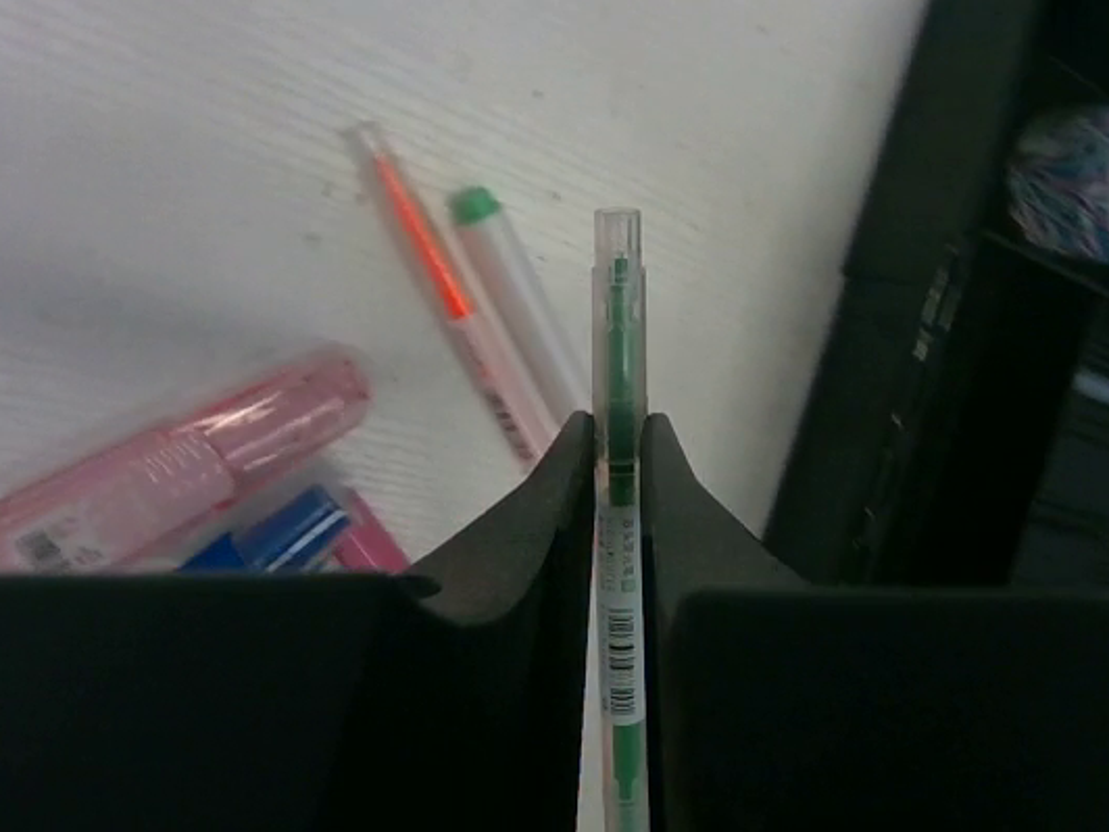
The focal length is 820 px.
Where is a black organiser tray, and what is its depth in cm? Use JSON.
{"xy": [951, 461], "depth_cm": 30.3}
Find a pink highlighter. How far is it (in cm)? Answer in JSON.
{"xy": [109, 509], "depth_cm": 17.9}
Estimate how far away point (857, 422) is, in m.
0.25
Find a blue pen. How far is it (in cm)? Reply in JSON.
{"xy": [290, 541], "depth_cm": 18.9}
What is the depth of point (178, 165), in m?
0.18
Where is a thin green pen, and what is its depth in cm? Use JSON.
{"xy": [618, 274], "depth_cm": 16.5}
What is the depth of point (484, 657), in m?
0.07
